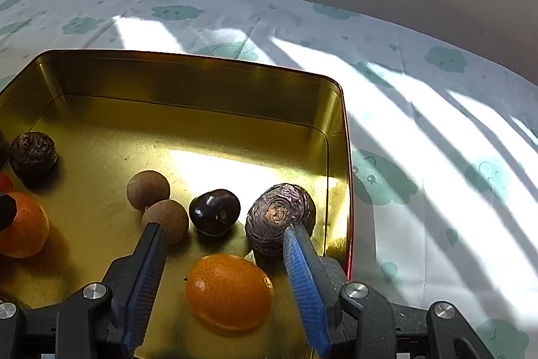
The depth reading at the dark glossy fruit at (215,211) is 6.3 in.
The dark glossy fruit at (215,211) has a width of 1.1 in.
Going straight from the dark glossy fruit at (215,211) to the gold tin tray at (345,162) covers 2.8 in.
